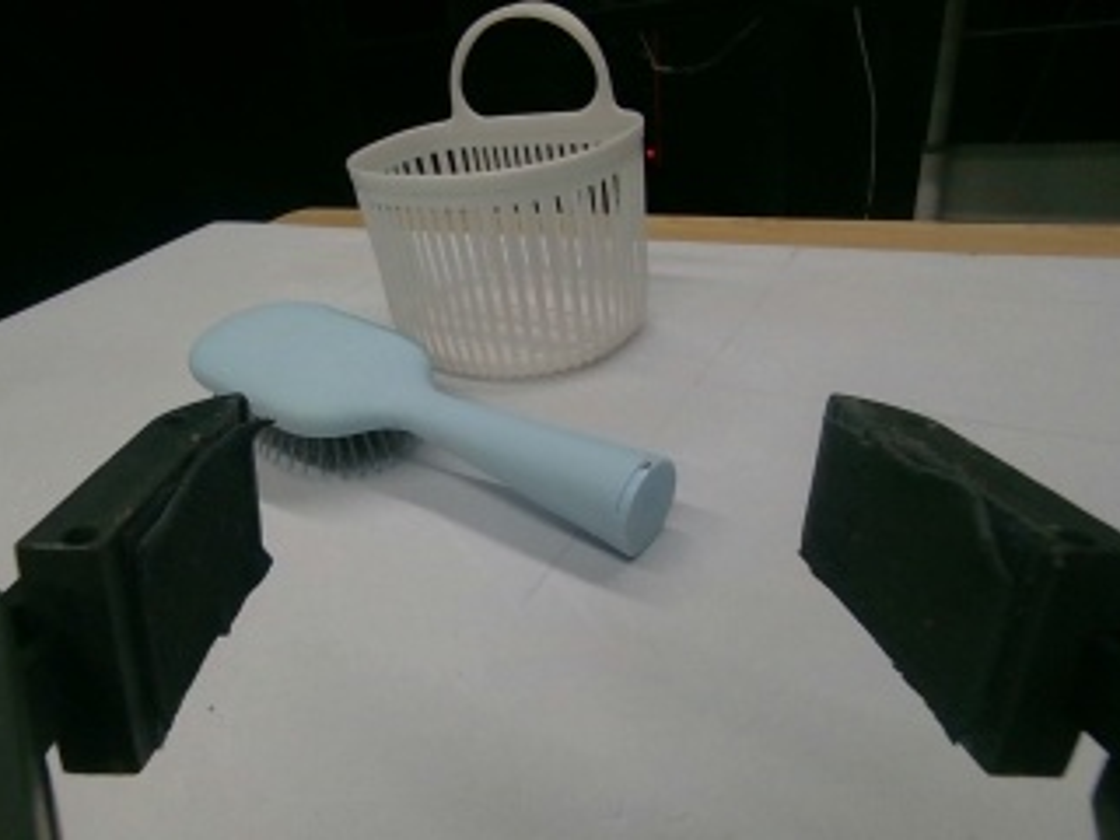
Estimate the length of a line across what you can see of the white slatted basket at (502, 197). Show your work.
Real span ≈ 11.7 cm
Endpoints: (372, 236), (641, 157)
Span in the image = sqrt((641 - 372)^2 + (236 - 157)^2) = 280 px
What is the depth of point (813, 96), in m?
1.44
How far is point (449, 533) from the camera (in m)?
0.26
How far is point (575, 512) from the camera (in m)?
0.23
